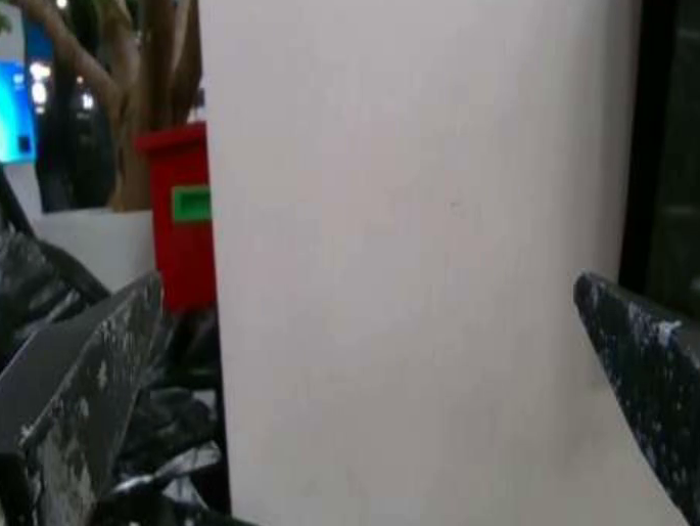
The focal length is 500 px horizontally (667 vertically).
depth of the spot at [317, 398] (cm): 57.2
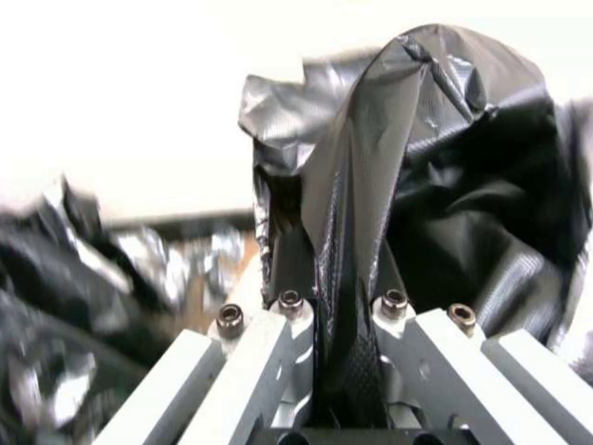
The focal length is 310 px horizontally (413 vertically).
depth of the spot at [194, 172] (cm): 48.6
